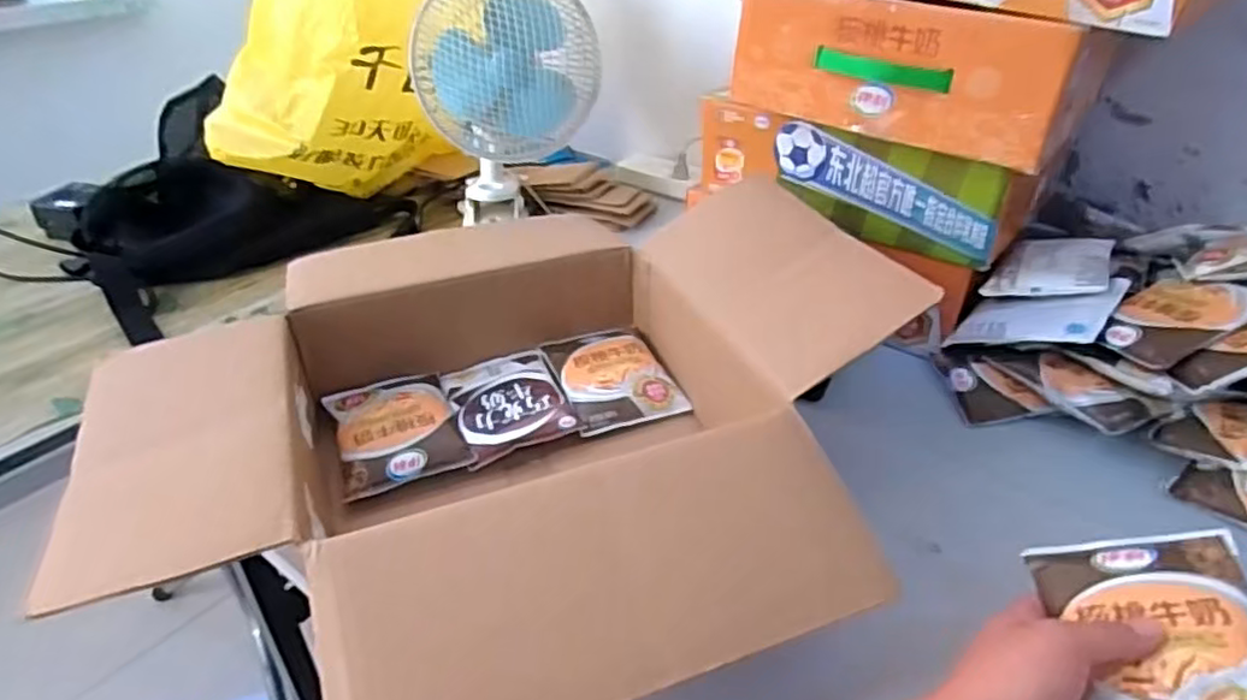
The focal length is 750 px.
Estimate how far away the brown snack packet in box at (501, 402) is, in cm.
64.8
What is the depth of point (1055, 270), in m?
0.693
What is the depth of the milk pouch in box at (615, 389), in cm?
68.4
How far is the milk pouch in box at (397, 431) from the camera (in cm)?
62.2
